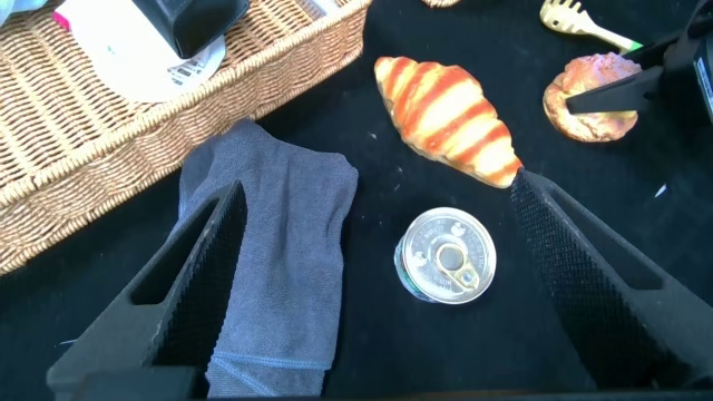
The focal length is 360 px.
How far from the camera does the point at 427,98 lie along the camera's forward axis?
0.28 m

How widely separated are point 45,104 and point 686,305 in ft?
1.25

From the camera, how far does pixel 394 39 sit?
1.148 ft

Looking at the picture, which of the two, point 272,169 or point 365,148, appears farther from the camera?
point 365,148

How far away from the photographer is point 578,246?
9.0 centimetres

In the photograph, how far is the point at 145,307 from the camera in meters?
0.07

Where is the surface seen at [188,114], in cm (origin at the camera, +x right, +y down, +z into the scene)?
(-10.8, -5.7, 24.1)

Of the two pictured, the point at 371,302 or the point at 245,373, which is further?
the point at 371,302

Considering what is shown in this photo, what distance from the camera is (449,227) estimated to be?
254mm

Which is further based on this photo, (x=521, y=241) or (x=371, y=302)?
(x=521, y=241)

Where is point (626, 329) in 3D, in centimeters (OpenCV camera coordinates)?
(5.9, 2.8, 7.6)

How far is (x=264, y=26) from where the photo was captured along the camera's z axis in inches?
12.94

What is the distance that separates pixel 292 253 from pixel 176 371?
0.638 feet

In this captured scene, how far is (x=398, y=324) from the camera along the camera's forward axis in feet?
0.86

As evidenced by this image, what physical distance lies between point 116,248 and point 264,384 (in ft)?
0.47

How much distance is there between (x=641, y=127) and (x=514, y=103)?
13.0cm

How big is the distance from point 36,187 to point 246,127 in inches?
5.23

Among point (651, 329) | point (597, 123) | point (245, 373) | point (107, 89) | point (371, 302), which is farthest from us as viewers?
point (597, 123)

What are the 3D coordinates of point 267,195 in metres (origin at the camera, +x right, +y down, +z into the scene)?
(-0.059, -0.003, 0.260)

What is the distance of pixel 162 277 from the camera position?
0.268ft

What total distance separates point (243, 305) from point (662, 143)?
1.330 feet

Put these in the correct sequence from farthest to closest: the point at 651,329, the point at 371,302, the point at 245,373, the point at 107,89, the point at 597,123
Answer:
the point at 597,123 > the point at 107,89 > the point at 371,302 > the point at 245,373 > the point at 651,329

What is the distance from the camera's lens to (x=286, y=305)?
0.24 metres
